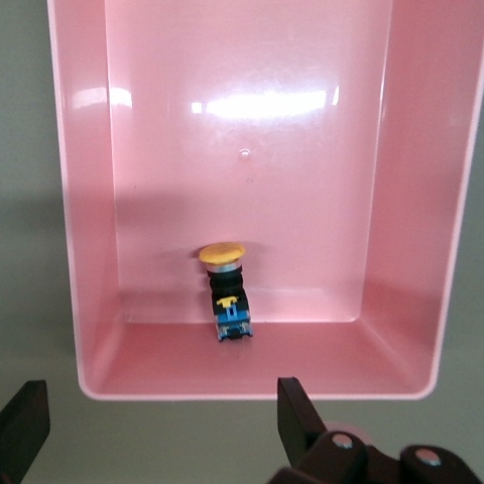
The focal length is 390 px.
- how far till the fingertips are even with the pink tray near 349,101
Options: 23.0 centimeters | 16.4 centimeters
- 16.4 centimeters
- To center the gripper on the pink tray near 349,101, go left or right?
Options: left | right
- right
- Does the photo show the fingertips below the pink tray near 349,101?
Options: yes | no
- yes
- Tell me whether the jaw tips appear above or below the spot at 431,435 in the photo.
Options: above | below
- above
